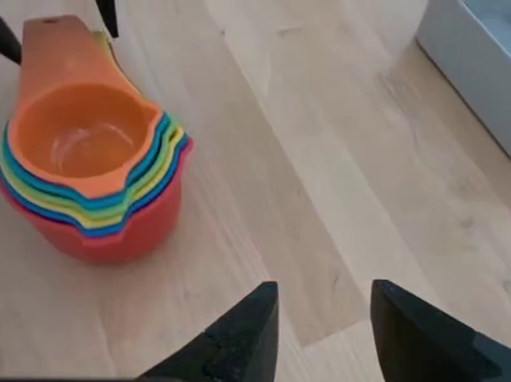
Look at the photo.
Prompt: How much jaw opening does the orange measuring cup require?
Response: 0.064 m

